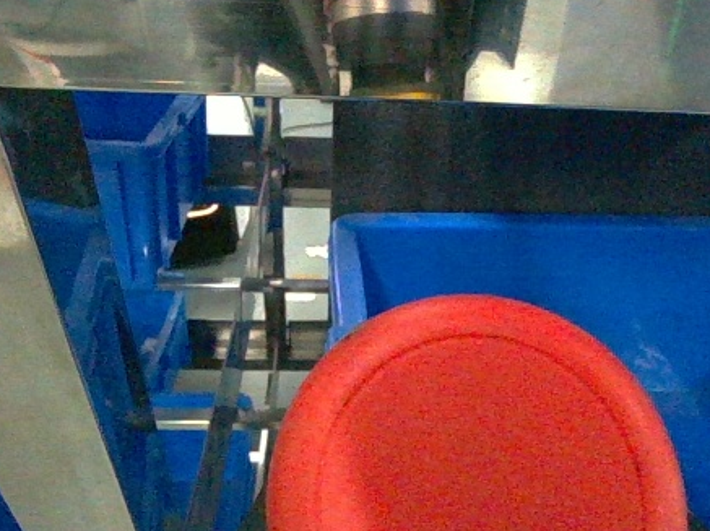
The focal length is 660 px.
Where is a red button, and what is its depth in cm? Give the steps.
Location: (480, 470)
Edge pixels: (272, 460), (678, 460)
Span in pixels = 678 - 272 = 406 px
Physical span ~ 4.0 cm
Distance from the camera = focal length * physical span / span in pixels = 660 * 4.0 / 406 = 6.5 cm
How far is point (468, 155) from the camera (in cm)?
44.6
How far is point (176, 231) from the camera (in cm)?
76.2
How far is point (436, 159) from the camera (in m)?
0.45
